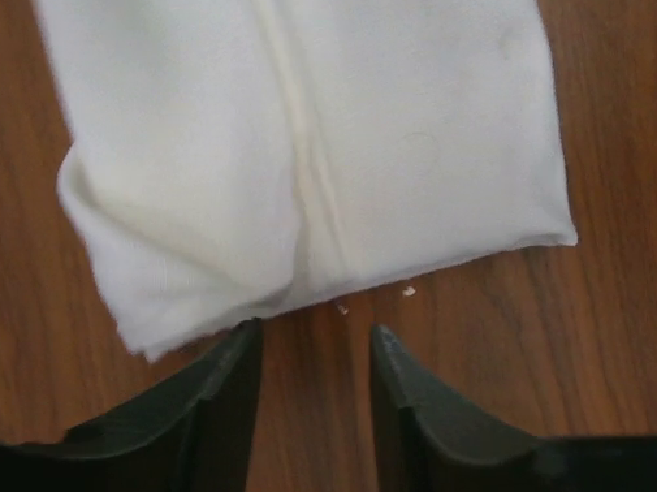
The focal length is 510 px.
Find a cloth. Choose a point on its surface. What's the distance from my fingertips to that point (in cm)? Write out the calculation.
Where the fingertips would meet: at (314, 336), depth ≈ 14.8 cm
Cloth: at (312, 119), depth ≈ 18.0 cm
Ahead = object depth - fingertip depth = 18.0 - 14.8 = 3.2 cm
Right of the fingertips ≈ -0.2 cm
Down from the fingertips ≈ -7.2 cm
Total distance = sqrt(ahead^2 + right^2 + down^2) = sqrt(3.2^2 + (-0.2)^2 + (-7.2)^2) = 7.9 cm
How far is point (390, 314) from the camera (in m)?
0.198
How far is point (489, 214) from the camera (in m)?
0.175
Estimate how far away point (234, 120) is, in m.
0.176
